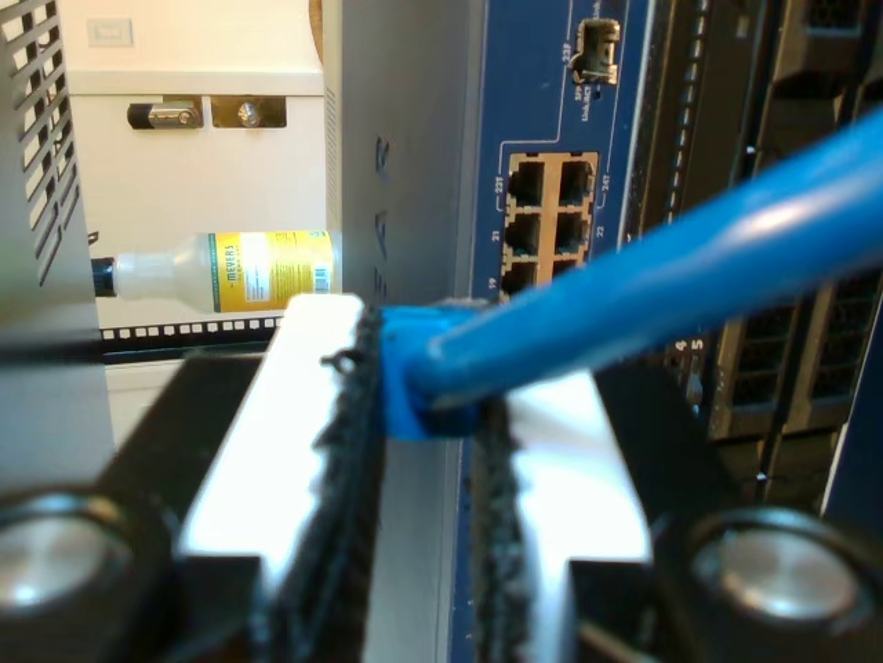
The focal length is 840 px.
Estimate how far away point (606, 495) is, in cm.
7.0
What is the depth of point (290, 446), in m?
0.075
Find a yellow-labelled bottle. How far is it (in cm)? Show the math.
Location: (222, 272)
Edges: (215, 234), (217, 311)
Size in pixels = sqrt((217 - 215)**2 + (311 - 234)**2) = 77 px
True size ~ 6.2 cm
Distance = focal length * true size / size in pixels = 840 * 6.2 / 77 = 67.6 cm
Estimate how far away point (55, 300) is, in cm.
43.5
